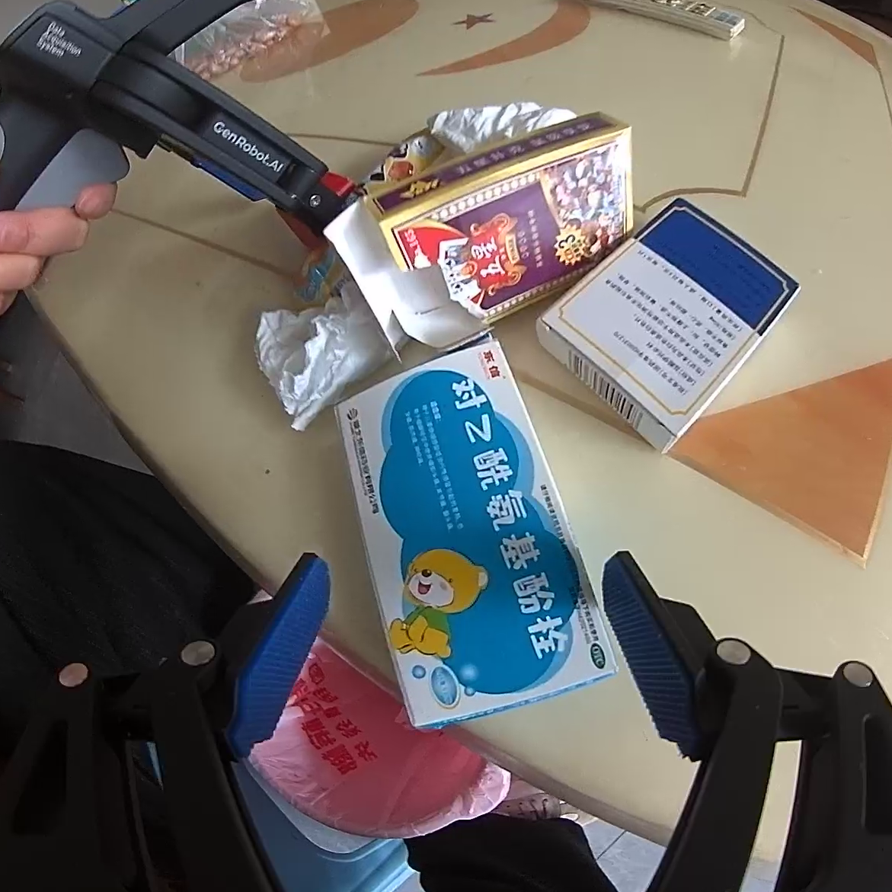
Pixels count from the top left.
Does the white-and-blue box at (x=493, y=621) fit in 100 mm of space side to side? yes
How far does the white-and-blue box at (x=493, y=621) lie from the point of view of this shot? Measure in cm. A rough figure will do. approx. 12 cm
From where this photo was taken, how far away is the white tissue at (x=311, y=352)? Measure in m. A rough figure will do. approx. 0.16 m
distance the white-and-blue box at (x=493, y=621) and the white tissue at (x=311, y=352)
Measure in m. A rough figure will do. approx. 0.11 m
